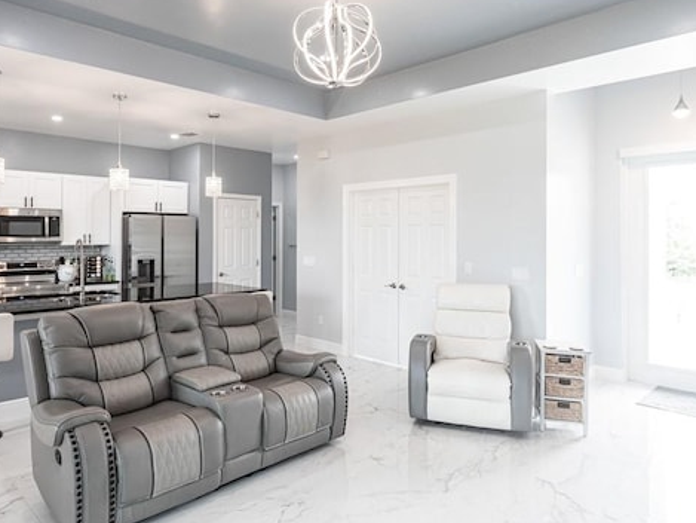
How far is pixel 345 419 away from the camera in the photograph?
3.60 meters

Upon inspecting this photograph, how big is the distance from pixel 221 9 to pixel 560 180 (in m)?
3.29

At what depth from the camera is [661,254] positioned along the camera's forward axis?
200 inches

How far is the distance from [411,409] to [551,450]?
1020 mm

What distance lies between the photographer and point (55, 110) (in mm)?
5059

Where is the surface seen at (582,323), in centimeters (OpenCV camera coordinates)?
(237, 62, 523)

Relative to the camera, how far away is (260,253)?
7834mm

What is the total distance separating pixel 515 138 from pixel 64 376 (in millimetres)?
4090

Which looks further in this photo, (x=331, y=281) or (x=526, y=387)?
(x=331, y=281)

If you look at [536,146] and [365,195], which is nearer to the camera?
[536,146]

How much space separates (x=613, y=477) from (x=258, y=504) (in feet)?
7.13

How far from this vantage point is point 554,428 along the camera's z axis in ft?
13.3

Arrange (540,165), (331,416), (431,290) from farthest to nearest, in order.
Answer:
(431,290) → (540,165) → (331,416)

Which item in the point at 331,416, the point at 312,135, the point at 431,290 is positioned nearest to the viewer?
the point at 331,416

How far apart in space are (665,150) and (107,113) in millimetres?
5610

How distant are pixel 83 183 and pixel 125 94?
2250 mm

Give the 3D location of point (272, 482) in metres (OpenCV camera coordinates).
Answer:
(-0.46, 1.34, 3.07)

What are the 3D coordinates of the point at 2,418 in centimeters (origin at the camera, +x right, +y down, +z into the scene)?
(-271, 123, 385)

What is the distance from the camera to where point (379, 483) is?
121 inches

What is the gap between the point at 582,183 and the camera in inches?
204

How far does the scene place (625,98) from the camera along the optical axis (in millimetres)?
5155

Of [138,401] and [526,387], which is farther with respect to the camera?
[526,387]

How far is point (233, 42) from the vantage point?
4.11 metres
